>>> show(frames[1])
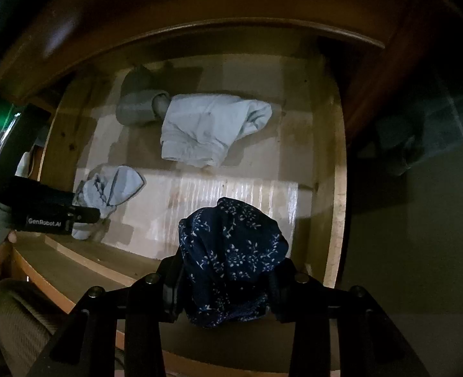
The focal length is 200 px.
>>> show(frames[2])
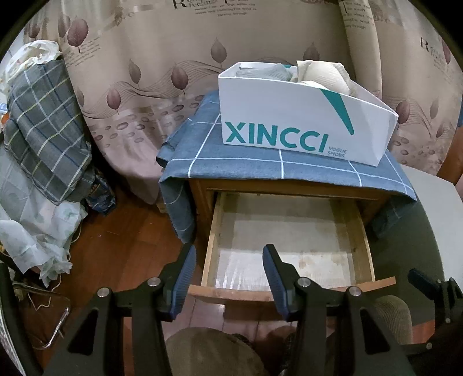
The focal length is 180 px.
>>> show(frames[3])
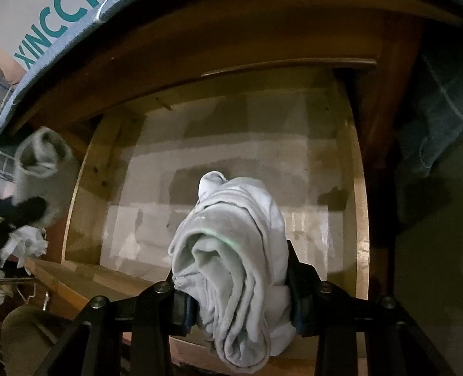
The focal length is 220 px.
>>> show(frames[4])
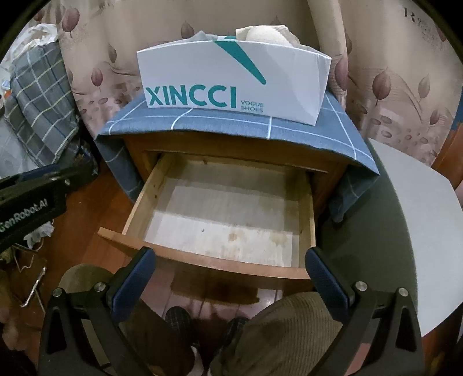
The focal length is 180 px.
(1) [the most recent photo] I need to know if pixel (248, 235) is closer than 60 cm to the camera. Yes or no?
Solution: yes
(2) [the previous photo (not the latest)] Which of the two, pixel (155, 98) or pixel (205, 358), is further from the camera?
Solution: pixel (155, 98)
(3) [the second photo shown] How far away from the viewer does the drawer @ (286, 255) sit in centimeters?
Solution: 38.2
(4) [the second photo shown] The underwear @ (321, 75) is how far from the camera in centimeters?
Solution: 25.4
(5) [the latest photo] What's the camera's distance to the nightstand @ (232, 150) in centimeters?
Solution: 29.8
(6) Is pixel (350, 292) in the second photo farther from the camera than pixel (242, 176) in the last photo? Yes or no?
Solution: no
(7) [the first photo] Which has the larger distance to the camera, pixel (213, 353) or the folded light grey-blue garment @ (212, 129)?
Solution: folded light grey-blue garment @ (212, 129)
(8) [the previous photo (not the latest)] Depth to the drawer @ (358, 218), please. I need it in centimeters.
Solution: 14.4
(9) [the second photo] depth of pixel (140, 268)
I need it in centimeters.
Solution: 62.5
